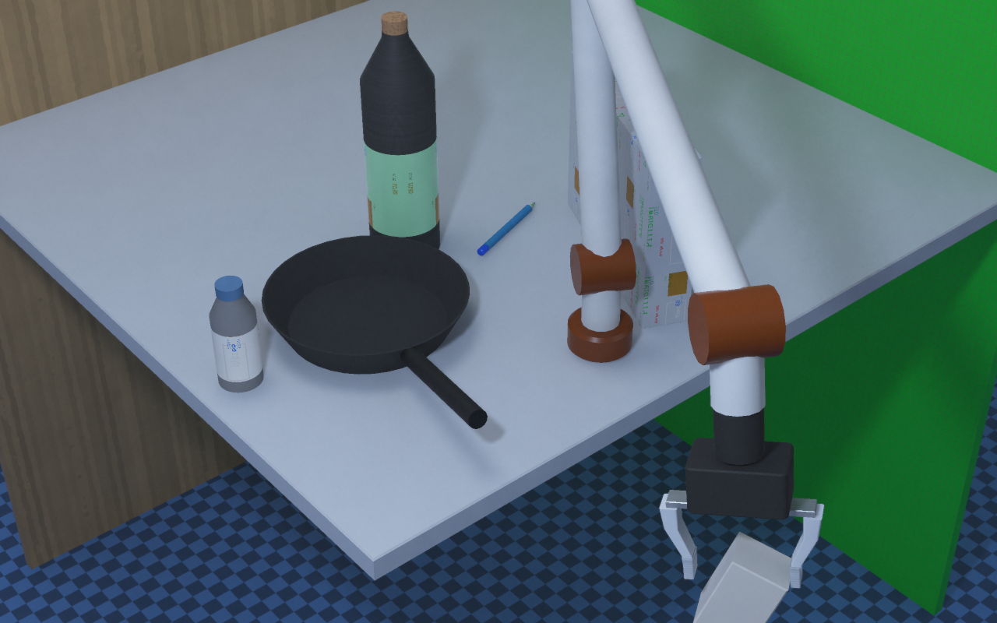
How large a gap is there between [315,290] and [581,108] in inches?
16.63

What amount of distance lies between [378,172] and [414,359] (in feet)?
0.91

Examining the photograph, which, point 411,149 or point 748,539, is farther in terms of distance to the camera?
point 411,149

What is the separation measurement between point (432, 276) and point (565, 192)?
277mm

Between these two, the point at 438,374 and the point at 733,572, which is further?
the point at 438,374

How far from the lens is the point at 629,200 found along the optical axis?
1.76m

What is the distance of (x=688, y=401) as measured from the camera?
9.246 ft

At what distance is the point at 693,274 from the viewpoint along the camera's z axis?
1.24 m

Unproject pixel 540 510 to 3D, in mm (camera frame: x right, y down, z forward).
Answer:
(74, 351, 2728)

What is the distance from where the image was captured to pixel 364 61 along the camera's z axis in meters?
2.35

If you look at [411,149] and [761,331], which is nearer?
[761,331]

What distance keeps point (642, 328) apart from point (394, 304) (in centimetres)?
29.4

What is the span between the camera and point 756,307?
46.79 inches

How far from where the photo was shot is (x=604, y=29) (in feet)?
4.85

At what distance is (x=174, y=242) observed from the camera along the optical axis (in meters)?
1.95

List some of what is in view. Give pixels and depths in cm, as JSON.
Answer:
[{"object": "block", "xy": [745, 584], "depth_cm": 128.4}, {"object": "pen", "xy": [505, 230], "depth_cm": 195.6}]

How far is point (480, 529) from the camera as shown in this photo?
268.9 cm

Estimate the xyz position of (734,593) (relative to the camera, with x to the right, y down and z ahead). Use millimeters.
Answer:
(197, 236, 1290)
